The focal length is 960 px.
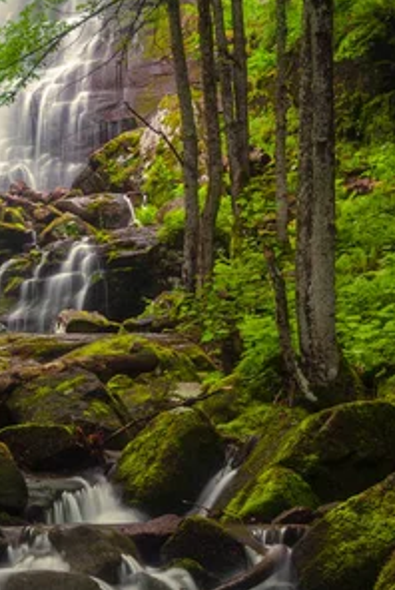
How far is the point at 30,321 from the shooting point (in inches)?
761

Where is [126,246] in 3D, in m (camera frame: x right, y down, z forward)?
(-1.47, -1.02, 19.88)

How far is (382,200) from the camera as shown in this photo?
1282cm

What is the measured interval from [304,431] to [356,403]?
0.49m

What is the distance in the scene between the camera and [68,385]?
10.7 meters

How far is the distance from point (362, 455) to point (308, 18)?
3.63 m

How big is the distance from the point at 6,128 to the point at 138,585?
25.3 metres

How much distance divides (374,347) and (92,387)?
10.5 feet

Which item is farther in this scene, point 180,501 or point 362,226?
point 362,226

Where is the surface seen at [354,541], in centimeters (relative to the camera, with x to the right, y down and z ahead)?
(104, 165, 659)

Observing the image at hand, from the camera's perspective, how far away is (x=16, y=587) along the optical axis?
6.65 m

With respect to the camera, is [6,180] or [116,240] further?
[6,180]

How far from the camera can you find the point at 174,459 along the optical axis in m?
8.91

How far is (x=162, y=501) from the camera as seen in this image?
8.72 metres

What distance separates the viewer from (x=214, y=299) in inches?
437

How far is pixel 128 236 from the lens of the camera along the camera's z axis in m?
20.9

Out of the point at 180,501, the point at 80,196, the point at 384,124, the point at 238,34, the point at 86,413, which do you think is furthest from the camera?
the point at 80,196

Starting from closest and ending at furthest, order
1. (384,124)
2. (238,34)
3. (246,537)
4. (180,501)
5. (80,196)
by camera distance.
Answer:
(246,537), (180,501), (238,34), (384,124), (80,196)

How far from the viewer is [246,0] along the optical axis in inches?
706

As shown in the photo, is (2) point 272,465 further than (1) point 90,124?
No

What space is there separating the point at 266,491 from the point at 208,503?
1.06 metres

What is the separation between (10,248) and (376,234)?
12.2 m

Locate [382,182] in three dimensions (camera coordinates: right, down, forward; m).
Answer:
(2.84, -1.75, 15.09)
